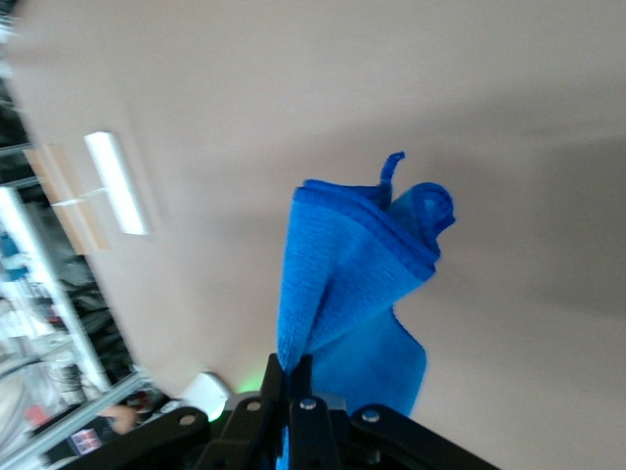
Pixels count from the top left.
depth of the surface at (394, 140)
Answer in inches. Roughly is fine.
roughly 15 inches
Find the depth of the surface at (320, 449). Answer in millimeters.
roughly 89 millimeters
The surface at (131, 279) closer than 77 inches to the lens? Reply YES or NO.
YES
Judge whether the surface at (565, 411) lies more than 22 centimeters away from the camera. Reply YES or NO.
YES
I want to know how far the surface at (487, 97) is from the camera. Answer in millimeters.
roughly 314 millimeters
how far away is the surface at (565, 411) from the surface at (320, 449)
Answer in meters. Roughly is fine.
roughly 0.39 meters
